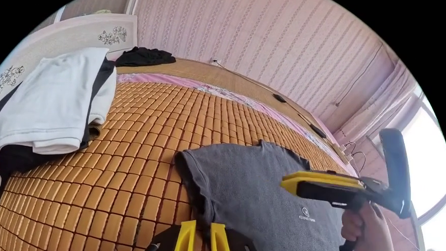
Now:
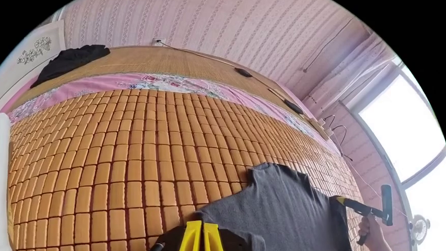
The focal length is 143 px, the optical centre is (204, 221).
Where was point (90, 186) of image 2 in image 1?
[166, 120]
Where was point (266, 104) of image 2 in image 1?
[291, 122]
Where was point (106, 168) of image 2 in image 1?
[177, 117]
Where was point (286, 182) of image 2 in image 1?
[288, 159]
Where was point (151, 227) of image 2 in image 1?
[194, 142]
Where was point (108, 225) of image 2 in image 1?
[172, 134]
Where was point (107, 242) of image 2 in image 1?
[169, 139]
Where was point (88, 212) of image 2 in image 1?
[162, 127]
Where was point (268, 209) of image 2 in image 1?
[270, 163]
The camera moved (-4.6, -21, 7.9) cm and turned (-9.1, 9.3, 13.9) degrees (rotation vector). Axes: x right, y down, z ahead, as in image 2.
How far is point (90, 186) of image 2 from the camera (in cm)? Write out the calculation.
Match in image 1: (166, 120)
Lens distortion: too large to triangulate
Depth by eye ≈ 15.6 cm
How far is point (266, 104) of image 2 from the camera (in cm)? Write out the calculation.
Match in image 1: (291, 122)
Lens distortion: too large to triangulate
Depth by eye ≈ 46.8 cm
